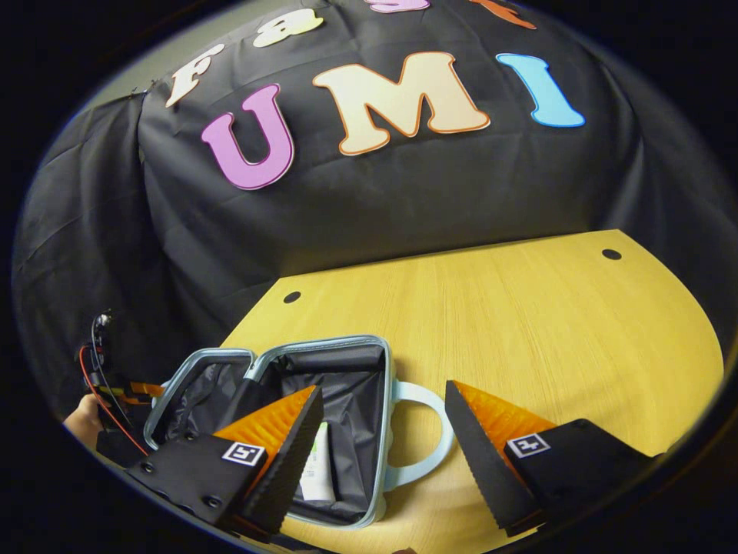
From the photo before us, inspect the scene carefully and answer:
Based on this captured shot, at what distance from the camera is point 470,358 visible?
33.8 cm

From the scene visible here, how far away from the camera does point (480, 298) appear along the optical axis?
1.482ft

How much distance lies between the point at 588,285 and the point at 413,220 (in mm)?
456

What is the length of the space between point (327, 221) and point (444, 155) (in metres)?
0.344

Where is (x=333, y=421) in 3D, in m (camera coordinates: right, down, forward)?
(-0.054, 0.233, 0.293)

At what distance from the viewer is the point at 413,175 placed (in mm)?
521

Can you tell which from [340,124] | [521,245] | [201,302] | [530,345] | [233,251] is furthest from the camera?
[201,302]

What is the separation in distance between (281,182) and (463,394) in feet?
2.036

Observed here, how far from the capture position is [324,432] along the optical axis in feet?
0.903

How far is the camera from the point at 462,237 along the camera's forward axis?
59.4 centimetres

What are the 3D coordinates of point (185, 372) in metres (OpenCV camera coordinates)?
(-0.365, 0.209, 0.348)

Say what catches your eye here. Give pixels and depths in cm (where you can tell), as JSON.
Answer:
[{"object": "yellow wooden table", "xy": [519, 324], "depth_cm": 36.2}, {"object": "white skin-care tube", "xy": [320, 465], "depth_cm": 22.2}, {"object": "pale-blue hard-shell suitcase", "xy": [380, 399]}]

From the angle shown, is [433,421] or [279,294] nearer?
[433,421]

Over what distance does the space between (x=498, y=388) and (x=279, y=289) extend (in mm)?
646

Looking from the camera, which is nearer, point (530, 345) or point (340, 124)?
point (530, 345)

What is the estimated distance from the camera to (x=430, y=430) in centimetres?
24.8

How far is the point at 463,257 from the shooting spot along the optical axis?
1.986 ft

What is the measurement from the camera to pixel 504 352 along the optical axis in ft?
1.061
